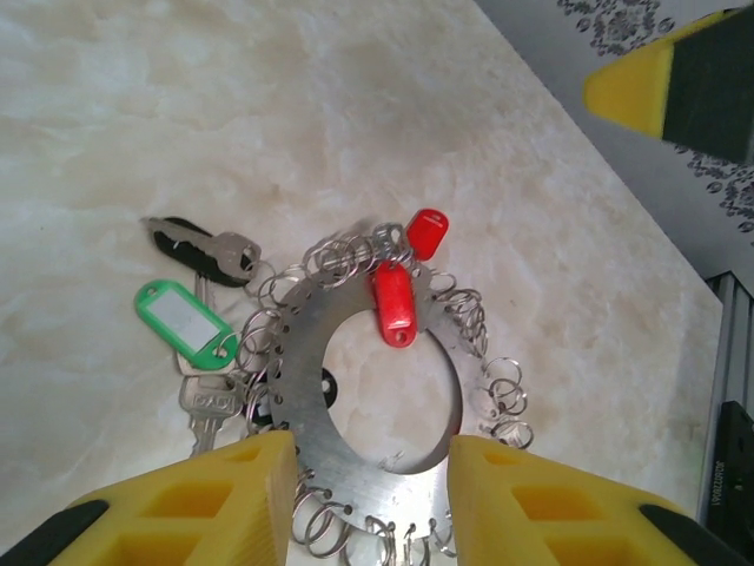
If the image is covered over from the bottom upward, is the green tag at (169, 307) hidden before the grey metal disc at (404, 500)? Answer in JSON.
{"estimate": "no"}

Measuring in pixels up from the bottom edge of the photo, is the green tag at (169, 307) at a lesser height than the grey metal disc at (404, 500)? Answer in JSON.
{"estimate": "no"}

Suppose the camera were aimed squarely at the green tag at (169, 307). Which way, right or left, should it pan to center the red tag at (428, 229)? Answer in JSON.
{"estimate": "right"}

